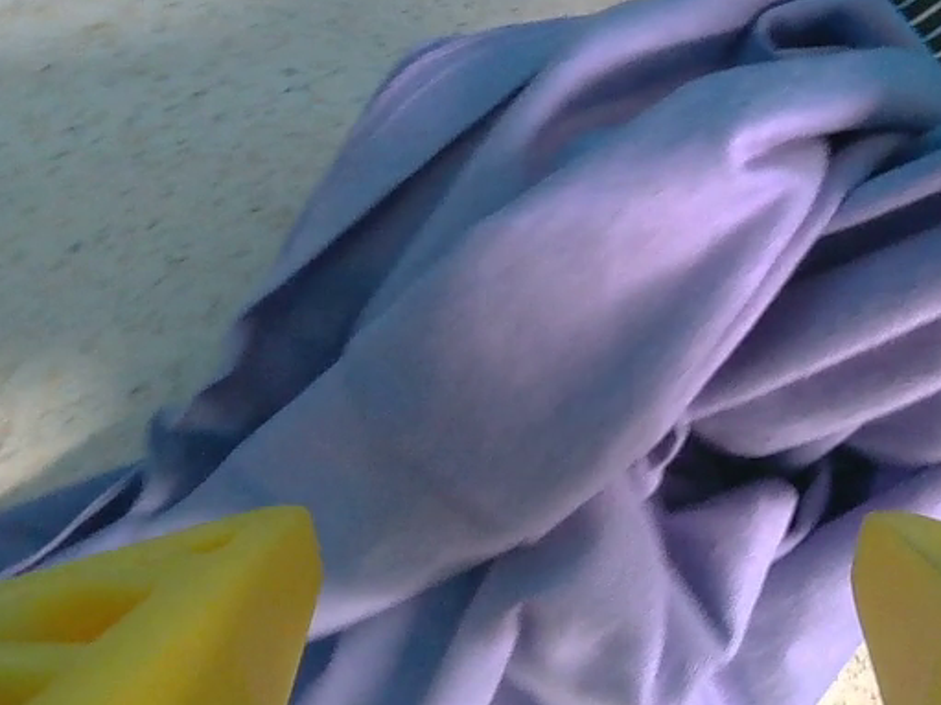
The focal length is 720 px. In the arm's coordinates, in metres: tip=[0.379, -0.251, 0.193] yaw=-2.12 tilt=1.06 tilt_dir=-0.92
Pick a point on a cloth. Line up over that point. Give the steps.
Cloth: at (658, 286)
Spot straight below the gripper: (417, 578)
Error right in the image ≈ 0.012 m
Error up in the image ≈ 0.040 m
Image right, in the arm's axes = (cos(yaw), sin(yaw)) = (cos(-2.12), sin(-2.12)) = (-0.522, -0.853)
Image up, in the arm's axes = (-sin(yaw), cos(yaw)) = (0.853, -0.522)
Move = error right * image right + error up * image up = 0.012 * (-0.522, -0.853) + 0.040 * (0.853, -0.522) = (0.028, -0.031) m
Goal = tip + move = (0.379, -0.251) + (0.028, -0.031) = (0.407, -0.282) m
Length of the move = sqrt(0.028^2 + (-0.031)^2) = 0.042 m
Already lined up (within 0.02 m)? 0.042 >= 0.02, so no
